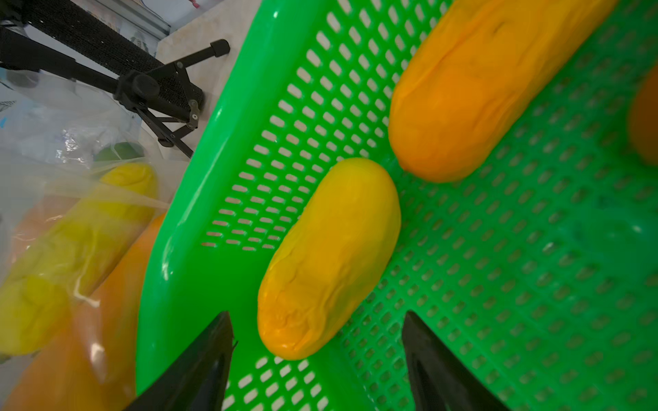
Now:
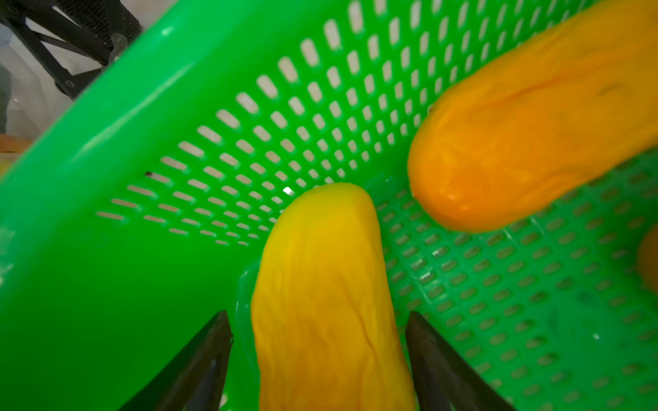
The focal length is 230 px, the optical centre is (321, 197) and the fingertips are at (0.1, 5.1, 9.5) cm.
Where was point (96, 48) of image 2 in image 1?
[182, 114]
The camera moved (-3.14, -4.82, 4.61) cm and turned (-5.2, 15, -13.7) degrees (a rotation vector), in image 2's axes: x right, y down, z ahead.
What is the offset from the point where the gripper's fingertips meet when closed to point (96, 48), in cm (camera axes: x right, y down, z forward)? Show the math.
Match in image 1: (182, 114)
Lens distortion: small, but non-square pixels can throw off triangulation
Depth: about 17.8 cm
Right of the camera: about -17.5 cm
Down from the camera: about -10.7 cm
Offset = (right, down, depth) - fingertips = (-17.5, -10.7, 17.8) - (0.1, 5.1, 9.5) = (-17.6, -15.8, 8.3) cm
Between the fingers? no
